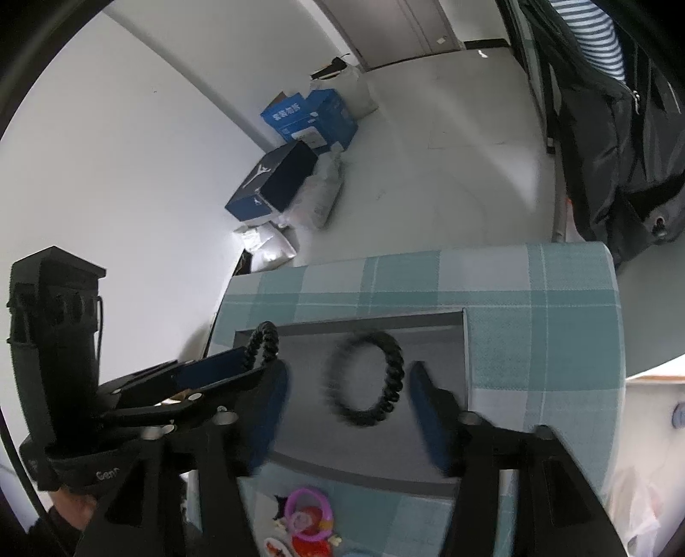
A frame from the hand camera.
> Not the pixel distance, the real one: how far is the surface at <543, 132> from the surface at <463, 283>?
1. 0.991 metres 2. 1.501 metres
1. 0.991 metres
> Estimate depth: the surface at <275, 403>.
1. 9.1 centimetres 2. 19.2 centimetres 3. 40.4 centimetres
1. 9.1 centimetres
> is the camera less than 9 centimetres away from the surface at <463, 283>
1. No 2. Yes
1. No
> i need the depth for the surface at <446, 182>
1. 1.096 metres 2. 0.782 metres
2. 0.782 metres
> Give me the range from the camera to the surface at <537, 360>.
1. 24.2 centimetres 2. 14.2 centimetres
2. 14.2 centimetres
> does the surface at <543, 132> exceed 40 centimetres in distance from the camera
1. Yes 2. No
1. Yes
